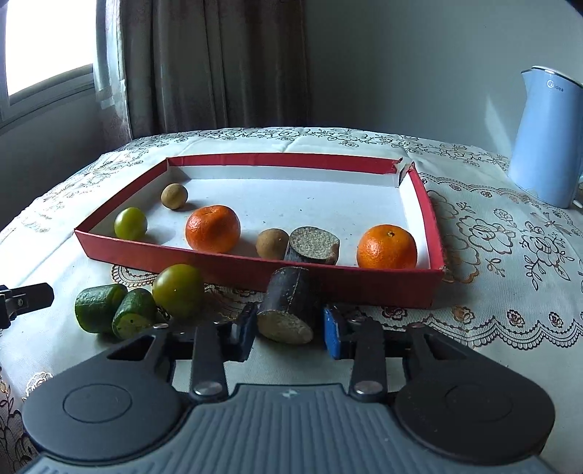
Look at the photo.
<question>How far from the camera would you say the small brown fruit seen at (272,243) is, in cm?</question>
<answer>19.8</answer>
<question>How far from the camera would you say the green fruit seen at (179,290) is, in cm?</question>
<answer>15.6</answer>
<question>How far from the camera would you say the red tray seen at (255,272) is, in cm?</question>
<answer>17.2</answer>
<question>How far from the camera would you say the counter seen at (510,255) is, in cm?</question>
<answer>20.3</answer>
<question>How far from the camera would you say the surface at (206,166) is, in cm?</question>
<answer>34.3</answer>
